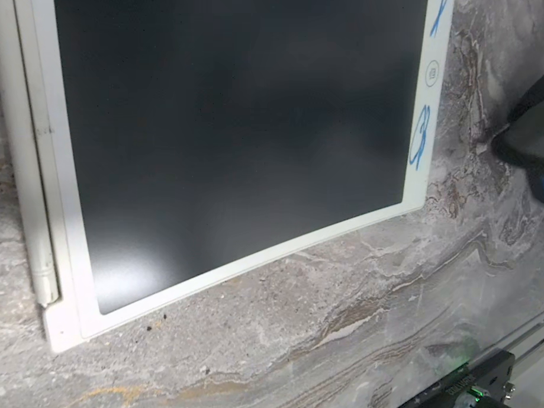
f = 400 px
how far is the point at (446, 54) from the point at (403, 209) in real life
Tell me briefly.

It comes to 0.088 m.

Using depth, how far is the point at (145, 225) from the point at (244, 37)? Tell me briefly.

Estimated: 0.083 m.

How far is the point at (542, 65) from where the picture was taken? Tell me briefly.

Its depth is about 0.376 m.

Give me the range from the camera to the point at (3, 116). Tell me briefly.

0.111 m, roughly.

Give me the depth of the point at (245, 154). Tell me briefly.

0.187 m, roughly.

